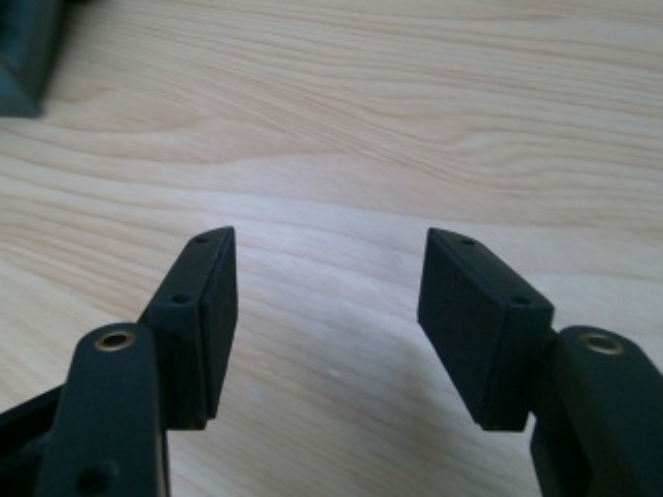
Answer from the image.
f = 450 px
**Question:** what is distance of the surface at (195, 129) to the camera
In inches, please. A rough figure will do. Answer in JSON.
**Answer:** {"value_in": 7}

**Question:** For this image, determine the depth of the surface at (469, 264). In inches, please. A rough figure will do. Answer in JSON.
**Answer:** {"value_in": 3}

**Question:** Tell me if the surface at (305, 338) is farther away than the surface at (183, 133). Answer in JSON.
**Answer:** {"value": false}

